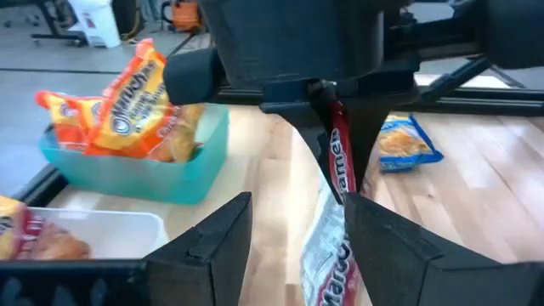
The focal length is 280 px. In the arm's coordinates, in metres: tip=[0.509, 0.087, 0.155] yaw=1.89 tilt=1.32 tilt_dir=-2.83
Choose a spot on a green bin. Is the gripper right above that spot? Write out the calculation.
Green bin: pixel (145, 166)
Going straight down, the gripper lands at: (299, 203)
Gap right in the picture ≈ -0.139 m
Gap up in the picture ≈ 0.141 m
Picture right, in the arm's axes = (cos(yaw), sin(yaw)) = (cos(1.89), sin(1.89)) = (-0.314, 0.949)
Picture up, in the arm's axes = (-sin(yaw), cos(yaw)) = (-0.949, -0.314)
Move = gap right · picture right + gap up · picture up = -0.139 · (-0.314, 0.949) + 0.141 · (-0.949, -0.314) = (-0.090, -0.176) m
Goal = tip + move = (0.509, 0.087) + (-0.090, -0.176) = (0.419, -0.089) m
Distance to move = √((-0.090)² + (-0.176)²) = 0.198 m
Lined up (within 0.02 m)? 0.198 ≥ 0.02, so no
